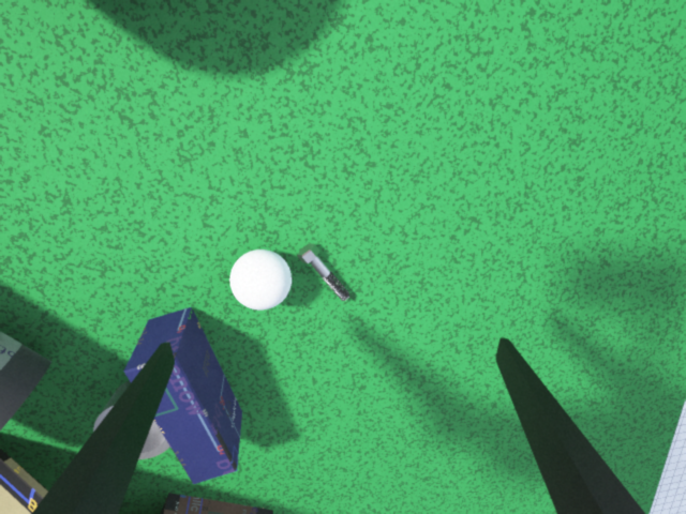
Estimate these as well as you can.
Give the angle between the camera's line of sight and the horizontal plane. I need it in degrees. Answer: 64
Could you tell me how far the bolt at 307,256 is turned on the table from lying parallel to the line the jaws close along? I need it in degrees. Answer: 55
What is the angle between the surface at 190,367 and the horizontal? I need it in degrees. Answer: 90
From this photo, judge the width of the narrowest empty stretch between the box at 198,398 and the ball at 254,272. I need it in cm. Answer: 2.8
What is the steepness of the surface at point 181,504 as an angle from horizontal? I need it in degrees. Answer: 90
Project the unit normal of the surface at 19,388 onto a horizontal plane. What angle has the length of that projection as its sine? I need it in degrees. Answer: 77
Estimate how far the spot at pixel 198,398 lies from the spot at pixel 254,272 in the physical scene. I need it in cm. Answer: 6.4
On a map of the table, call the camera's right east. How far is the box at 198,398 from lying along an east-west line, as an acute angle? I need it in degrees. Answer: 76
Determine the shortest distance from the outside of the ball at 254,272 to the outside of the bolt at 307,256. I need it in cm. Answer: 0.7
